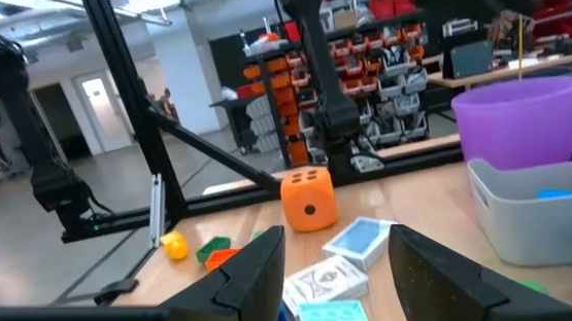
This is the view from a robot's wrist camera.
<question>Suppose the picture is spun 180°: on which side of the smaller blue brick at pixel [335, 316] does the green brick at pixel [221, 242] land, left or right?</question>
<answer>Right</answer>
<question>Which of the gripper's sides, right or left, faces the green brick at pixel [221, 242] from the wrist camera's view?</question>
<answer>Left</answer>
<question>With scissors working up from the picture's bottom, which of the green brick at pixel [221, 242] or the smaller blue brick at pixel [335, 316] do they reach first?</question>
<answer>The smaller blue brick</answer>
